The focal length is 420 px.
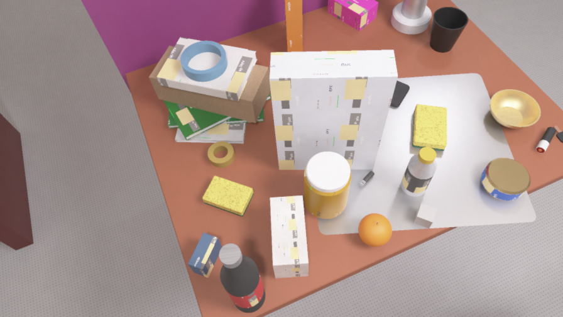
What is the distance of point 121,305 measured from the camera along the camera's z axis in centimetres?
147.8

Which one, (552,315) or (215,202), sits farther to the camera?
(552,315)

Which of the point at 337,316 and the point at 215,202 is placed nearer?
the point at 215,202

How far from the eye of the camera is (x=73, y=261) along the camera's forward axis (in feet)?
5.16

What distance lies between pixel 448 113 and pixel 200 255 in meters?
0.63

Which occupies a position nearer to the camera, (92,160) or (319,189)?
(319,189)

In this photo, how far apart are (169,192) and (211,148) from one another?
0.13 meters

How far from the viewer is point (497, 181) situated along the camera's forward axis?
32.96 inches

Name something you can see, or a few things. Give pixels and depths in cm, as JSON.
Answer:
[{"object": "cup", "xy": [445, 36], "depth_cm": 101.8}, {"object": "bottle", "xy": [419, 172], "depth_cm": 79.4}, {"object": "plug", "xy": [367, 178], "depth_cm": 88.1}]

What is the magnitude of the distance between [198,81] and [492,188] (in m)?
0.63

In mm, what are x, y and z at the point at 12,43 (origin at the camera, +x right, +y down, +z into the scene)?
(-1401, -598, 2213)

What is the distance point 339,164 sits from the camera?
76.9cm

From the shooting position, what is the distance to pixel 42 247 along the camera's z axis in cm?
160.7

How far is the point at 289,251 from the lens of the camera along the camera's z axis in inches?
29.11

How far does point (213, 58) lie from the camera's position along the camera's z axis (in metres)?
0.92

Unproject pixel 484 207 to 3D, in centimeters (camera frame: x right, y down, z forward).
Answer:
(40.6, 9.8, 84.7)

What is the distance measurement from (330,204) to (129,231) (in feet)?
3.57

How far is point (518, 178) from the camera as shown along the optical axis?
2.751 ft
